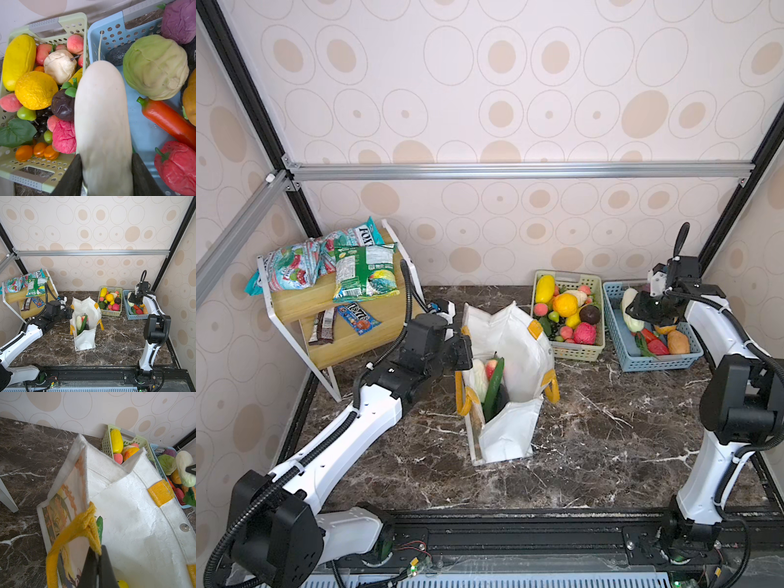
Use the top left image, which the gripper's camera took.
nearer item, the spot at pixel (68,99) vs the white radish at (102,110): The white radish at (102,110)
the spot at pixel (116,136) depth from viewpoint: 73 millimeters
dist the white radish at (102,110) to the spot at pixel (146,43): 119 millimeters
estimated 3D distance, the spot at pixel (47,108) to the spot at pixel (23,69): 93 millimeters
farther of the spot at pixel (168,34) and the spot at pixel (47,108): The spot at pixel (47,108)
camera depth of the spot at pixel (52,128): 257 millimeters
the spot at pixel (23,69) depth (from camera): 251 millimeters
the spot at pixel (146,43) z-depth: 140 millimeters
